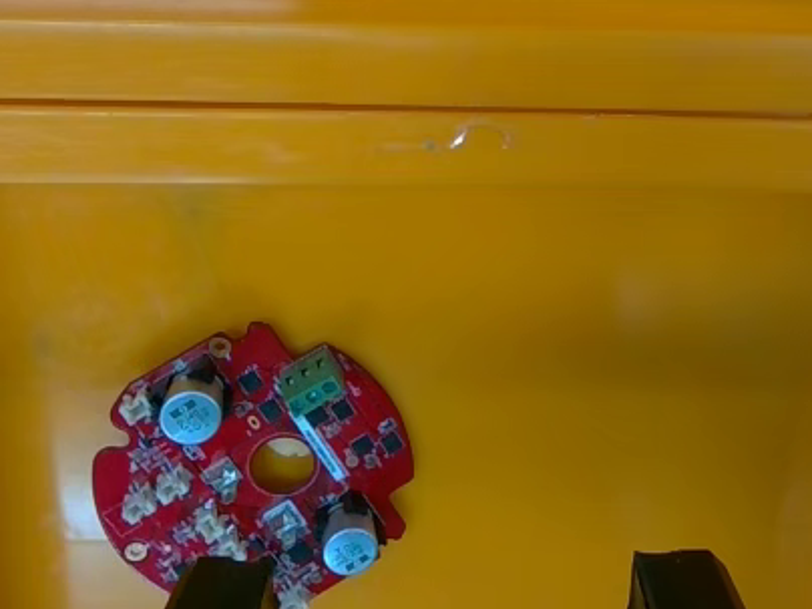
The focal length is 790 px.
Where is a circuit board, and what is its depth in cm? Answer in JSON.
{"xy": [238, 507], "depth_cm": 23.5}
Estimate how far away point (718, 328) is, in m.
0.240
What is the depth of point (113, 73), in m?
0.142
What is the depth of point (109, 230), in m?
0.217
